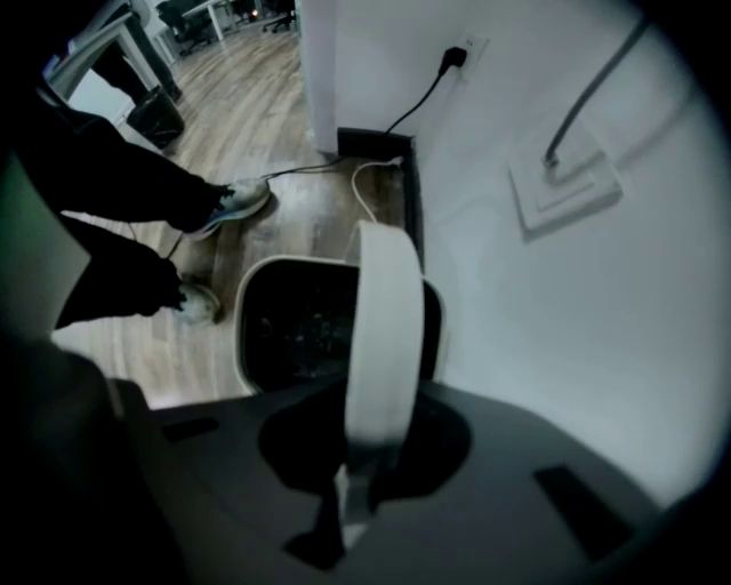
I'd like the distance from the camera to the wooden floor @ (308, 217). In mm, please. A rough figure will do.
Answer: 419mm
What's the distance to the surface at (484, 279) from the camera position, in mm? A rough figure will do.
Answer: 180mm
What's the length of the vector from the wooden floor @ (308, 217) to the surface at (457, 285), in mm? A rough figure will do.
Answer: 384mm
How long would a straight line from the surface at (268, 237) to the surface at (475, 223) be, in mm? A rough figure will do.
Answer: 450mm
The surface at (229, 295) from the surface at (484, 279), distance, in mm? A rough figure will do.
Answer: 534mm
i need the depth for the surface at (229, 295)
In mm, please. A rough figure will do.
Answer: 377mm
